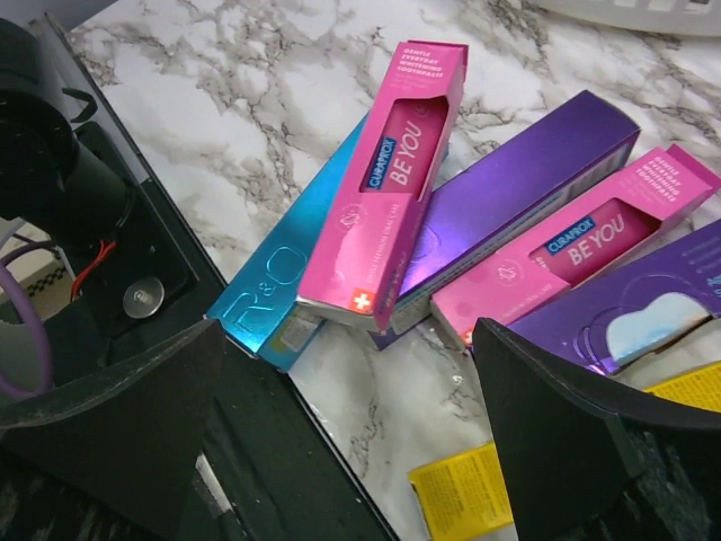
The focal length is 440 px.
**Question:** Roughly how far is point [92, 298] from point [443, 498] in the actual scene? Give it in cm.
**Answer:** 26.4 cm

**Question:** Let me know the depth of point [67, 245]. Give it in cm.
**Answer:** 31.3 cm

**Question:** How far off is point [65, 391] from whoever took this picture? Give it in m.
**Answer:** 0.088 m

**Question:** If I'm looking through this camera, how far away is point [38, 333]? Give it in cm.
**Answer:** 23.4 cm

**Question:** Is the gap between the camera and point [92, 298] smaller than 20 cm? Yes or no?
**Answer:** no

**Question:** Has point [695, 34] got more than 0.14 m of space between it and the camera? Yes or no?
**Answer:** yes

